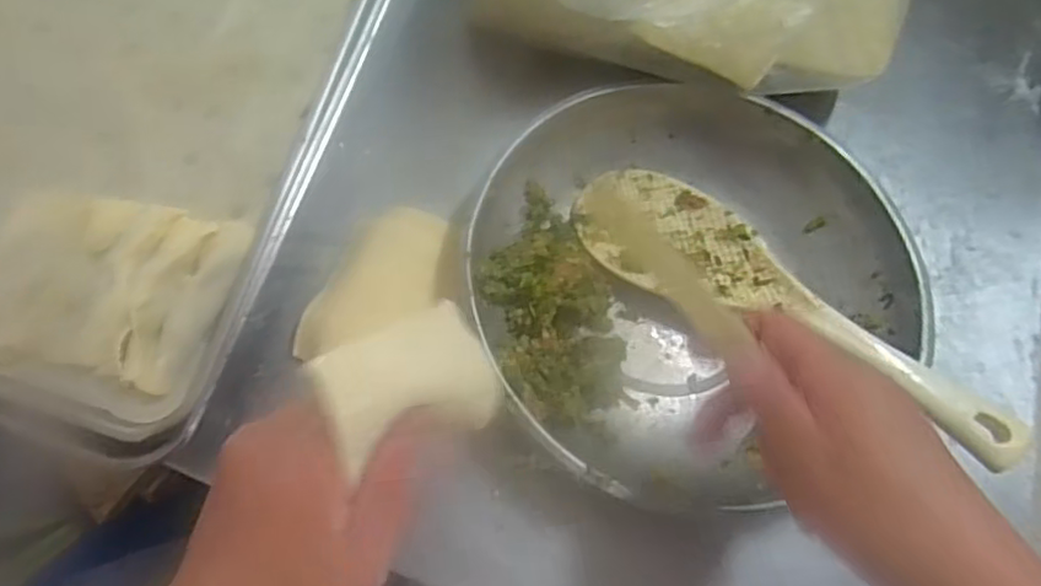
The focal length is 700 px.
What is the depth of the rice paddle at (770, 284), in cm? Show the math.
Edge pixels: (595, 179), (1001, 473)
Actual span ≈ 28.3 cm
Span in pixels = √((1001 - 595)² + (473 - 179)²) = 501 px
Distance from the camera = focal length × actual span / span in pixels = 700 × 28.3 / 501 = 39.5 cm
